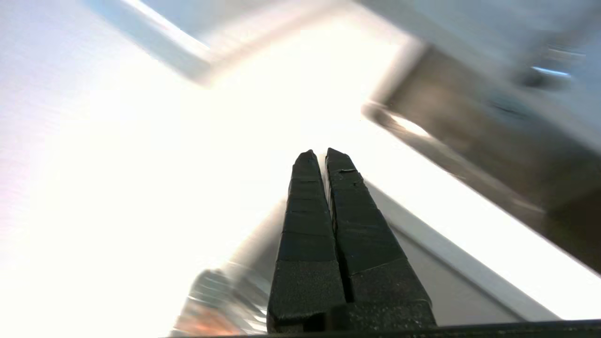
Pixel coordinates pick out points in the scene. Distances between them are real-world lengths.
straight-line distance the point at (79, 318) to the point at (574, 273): 55.5 cm
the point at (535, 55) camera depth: 73.6 cm
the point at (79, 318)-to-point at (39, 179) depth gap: 4.5 cm
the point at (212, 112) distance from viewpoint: 35.8 cm
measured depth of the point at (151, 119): 33.0 cm
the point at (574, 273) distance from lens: 40.2 cm
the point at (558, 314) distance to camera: 36.9 cm
